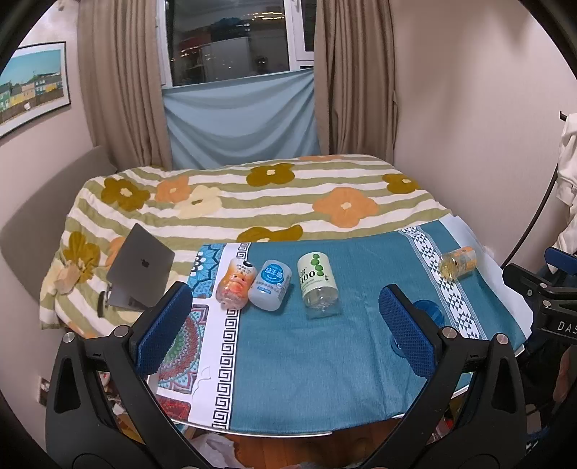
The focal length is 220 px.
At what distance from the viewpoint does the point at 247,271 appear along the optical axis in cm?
39.9

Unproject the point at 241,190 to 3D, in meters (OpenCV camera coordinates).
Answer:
(-0.229, -0.155, 1.096)

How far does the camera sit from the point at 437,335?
0.208ft

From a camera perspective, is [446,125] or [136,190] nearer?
[446,125]

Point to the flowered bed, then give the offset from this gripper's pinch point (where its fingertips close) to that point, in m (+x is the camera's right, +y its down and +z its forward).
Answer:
[252, 202], offset (-0.155, -0.122, 0.885)

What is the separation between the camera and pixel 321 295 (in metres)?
0.345

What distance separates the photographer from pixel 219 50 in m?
1.176

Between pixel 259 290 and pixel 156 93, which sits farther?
pixel 156 93

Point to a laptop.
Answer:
[139, 269]

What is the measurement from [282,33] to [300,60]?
25.9 cm

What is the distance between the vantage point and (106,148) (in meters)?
1.160

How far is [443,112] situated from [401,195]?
54.0cm

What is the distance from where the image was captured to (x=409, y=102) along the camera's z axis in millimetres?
1106

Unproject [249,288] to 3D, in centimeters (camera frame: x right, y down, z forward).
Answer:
(-6.6, 11.8, 37.8)

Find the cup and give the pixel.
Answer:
[431, 316]

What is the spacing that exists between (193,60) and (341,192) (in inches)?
54.24

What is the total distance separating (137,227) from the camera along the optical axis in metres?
0.693

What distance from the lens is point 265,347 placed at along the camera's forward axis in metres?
0.321

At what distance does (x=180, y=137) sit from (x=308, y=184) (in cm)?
105.3

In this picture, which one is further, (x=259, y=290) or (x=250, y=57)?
(x=250, y=57)
